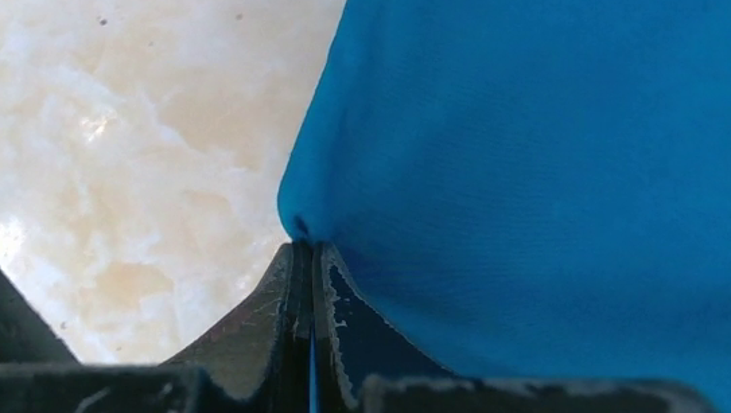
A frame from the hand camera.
measured distance pixel <579, 355> to pixel <102, 135> (millimeters) ... 139
measured distance pixel <611, 289> to pixel <579, 205> (millimeters) ... 22
measured distance pixel <510, 147> to pixel <509, 167> (millimeters) ... 5
pixel <102, 135> camera distance (millimeters) ... 160
